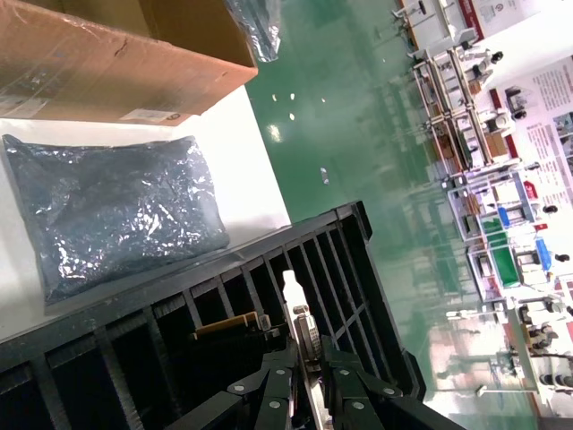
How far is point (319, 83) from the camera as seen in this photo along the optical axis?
2279 millimetres

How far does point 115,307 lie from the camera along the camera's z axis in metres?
0.209

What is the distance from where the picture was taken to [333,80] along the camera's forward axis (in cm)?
247.5

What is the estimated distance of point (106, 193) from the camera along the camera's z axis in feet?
1.042

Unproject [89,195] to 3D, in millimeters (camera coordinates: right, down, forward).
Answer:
(-175, -19, 306)

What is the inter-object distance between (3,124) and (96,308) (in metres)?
0.205

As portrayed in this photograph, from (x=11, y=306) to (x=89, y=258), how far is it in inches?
2.39

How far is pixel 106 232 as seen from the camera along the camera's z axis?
12.03 inches

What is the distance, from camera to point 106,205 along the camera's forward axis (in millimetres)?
313

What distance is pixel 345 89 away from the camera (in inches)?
101.96

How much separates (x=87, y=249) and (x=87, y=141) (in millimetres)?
118

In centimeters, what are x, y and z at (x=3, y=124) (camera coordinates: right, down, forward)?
(-24.0, -7.8, 29.1)

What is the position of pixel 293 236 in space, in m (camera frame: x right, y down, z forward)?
(0.005, 0.020, 0.367)

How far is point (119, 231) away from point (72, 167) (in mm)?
69

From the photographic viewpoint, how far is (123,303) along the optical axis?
0.214 meters

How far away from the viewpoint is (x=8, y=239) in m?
0.264
